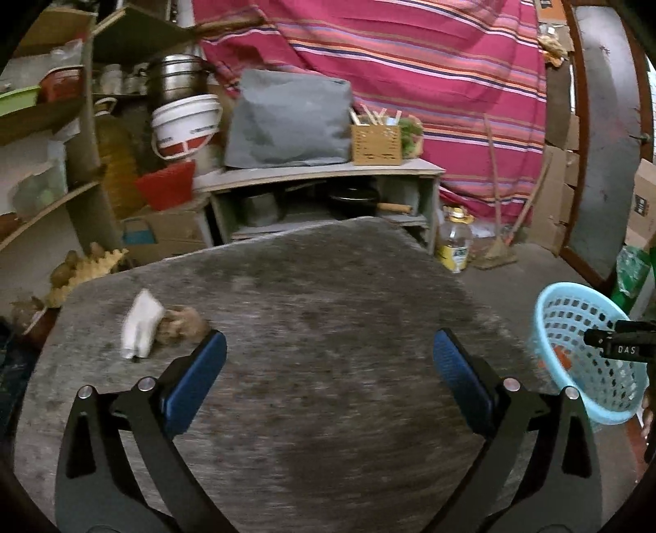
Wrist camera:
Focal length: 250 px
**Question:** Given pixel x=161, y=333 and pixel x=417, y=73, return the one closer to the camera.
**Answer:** pixel x=161, y=333

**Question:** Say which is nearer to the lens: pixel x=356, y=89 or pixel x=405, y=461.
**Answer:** pixel x=405, y=461

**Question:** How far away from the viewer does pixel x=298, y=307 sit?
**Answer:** about 30.4 centimetres

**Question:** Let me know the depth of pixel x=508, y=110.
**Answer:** about 92.6 centimetres

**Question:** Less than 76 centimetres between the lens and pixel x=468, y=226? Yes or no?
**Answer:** no

